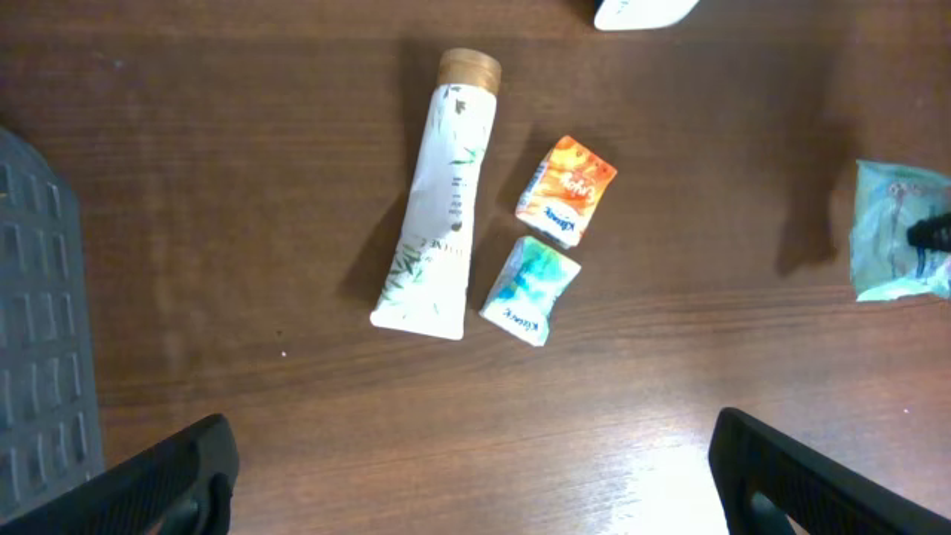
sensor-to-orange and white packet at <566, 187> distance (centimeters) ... 38.5
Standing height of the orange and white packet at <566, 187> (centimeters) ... 3.0
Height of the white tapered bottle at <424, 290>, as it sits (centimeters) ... 4.9
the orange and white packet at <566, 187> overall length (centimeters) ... 7.7
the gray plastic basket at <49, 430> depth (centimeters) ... 26.2
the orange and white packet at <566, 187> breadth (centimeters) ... 5.5
